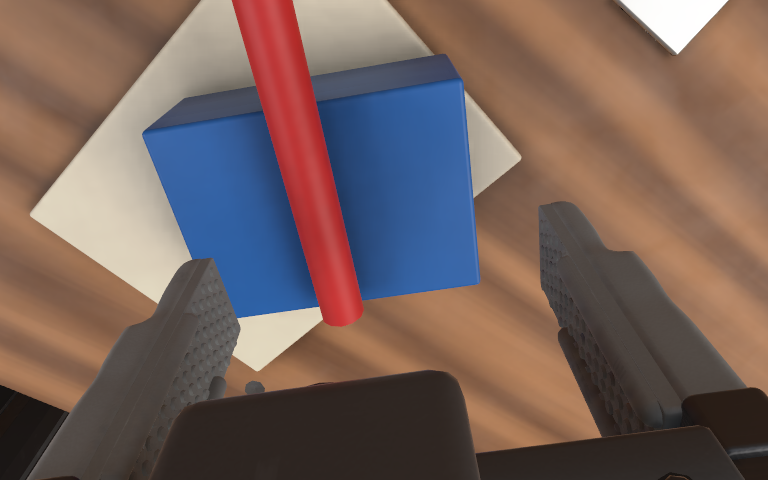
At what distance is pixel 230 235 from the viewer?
214 millimetres

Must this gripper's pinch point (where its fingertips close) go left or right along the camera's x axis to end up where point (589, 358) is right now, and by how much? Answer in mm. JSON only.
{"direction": "right", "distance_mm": 48}

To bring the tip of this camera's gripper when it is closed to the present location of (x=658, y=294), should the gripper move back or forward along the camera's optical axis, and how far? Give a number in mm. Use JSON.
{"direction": "back", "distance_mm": 52}

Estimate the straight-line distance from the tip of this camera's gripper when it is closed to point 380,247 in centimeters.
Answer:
6.0

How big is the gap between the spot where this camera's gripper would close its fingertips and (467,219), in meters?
0.067

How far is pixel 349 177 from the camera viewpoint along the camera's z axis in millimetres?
202

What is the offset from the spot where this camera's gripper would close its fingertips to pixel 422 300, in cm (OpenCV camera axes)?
(2.4, 2.6, 14.5)

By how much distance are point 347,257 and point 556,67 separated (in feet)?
0.434

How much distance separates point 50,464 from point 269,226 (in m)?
0.127

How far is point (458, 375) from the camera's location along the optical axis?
1.092 ft

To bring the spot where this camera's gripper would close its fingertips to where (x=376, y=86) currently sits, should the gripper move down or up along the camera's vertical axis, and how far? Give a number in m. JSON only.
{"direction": "up", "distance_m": 0.066}

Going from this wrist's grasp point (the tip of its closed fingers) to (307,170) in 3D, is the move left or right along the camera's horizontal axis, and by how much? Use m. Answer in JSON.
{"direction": "left", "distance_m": 0.025}

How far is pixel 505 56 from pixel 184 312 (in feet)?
0.590

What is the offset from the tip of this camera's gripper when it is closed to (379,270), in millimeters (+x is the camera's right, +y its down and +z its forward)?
(-1, 4, 66)

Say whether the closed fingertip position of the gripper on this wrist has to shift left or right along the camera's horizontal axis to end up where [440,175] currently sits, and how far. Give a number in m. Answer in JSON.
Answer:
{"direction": "right", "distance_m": 0.023}

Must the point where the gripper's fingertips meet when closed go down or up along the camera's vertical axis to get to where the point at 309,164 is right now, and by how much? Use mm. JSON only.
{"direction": "up", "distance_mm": 35}

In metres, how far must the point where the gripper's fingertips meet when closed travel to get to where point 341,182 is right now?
0.057

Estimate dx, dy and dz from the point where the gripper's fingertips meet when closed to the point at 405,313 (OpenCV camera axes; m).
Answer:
(0.014, 0.034, 0.150)

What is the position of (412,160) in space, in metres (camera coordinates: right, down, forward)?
(0.011, -0.030, 0.199)

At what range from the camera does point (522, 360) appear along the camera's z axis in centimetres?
32.7
